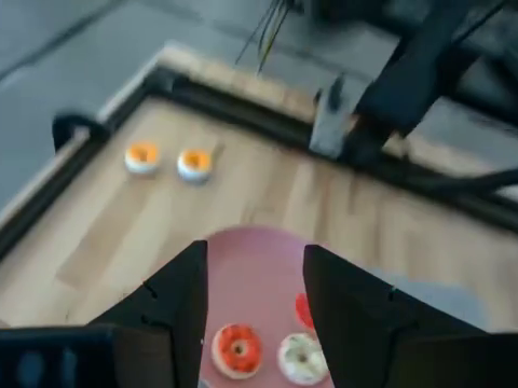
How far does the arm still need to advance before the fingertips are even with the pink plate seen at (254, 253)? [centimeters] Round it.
27 cm.
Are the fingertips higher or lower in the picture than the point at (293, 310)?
Higher.
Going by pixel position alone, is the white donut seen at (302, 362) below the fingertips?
Yes.
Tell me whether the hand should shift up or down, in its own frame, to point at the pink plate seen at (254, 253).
Down.
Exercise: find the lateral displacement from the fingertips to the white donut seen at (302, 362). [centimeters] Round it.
Right 6 cm.
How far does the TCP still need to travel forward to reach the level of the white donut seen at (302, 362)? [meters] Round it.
0.16 m.
